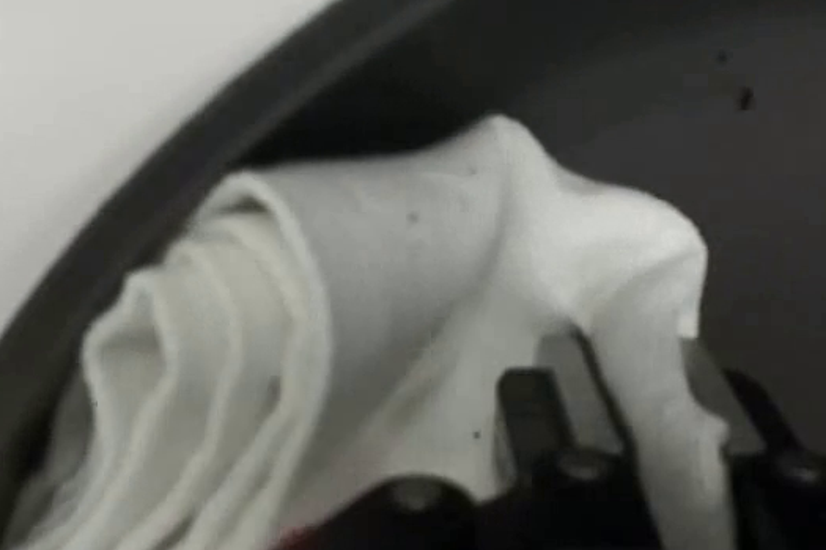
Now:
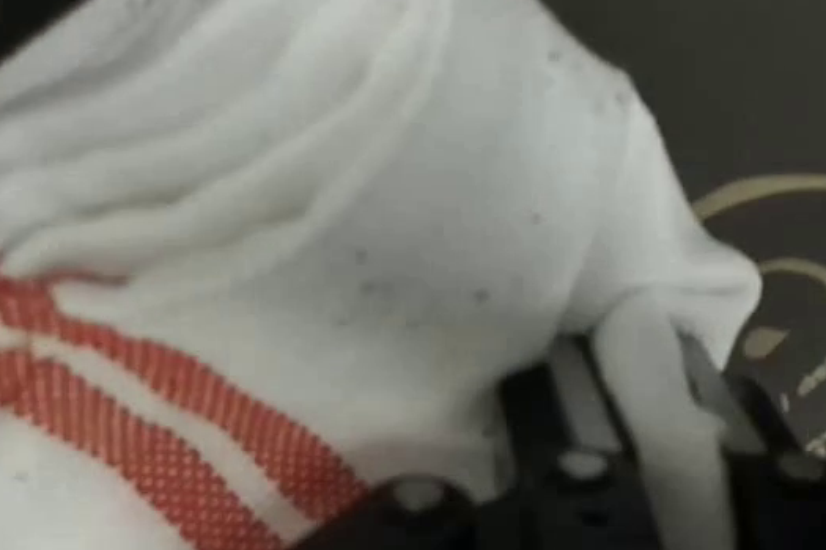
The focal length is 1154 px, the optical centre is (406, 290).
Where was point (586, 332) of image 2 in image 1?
moved
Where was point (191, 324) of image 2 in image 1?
out of view
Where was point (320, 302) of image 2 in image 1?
out of view
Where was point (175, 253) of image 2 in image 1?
out of view
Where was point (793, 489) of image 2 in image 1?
on the gripper
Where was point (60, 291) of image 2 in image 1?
out of view
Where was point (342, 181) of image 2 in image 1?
out of view
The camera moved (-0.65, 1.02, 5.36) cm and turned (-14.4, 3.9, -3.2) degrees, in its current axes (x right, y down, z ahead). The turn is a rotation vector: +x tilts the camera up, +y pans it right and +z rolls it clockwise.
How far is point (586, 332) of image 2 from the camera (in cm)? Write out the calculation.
Match in image 1: it moved, so can't triangulate
Depth by eye ≈ 16.1 cm
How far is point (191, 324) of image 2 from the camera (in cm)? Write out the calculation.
Match in image 1: out of view, so can't triangulate
Depth by eye ≈ 14.6 cm
